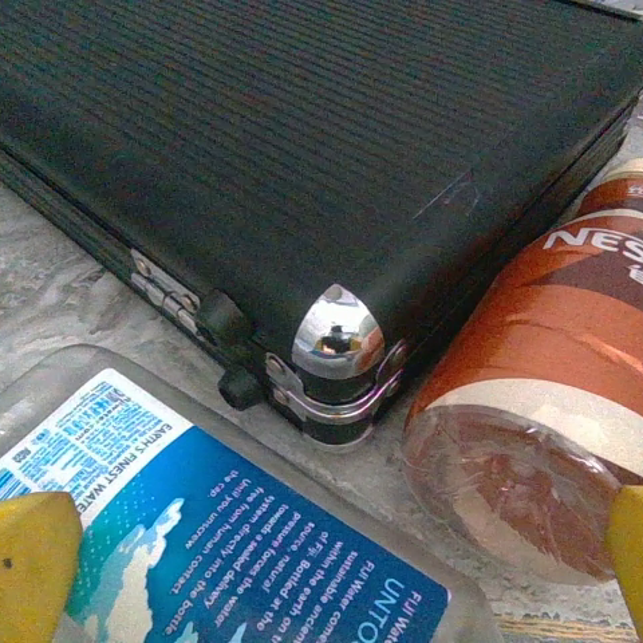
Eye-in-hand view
**Question:** If the arm carries something sideways from the blue label at pixel (232, 536) to the brown-labelled bottle at pixel (565, 387), which direction does it move across the picture, left or right?
**Answer:** Right.

**Question:** Which side of the blue label at pixel (232, 536) is the midpoint between the blue label at pixel (232, 536) and the brown-labelled bottle at pixel (565, 387), left or right?
**Answer:** Right.

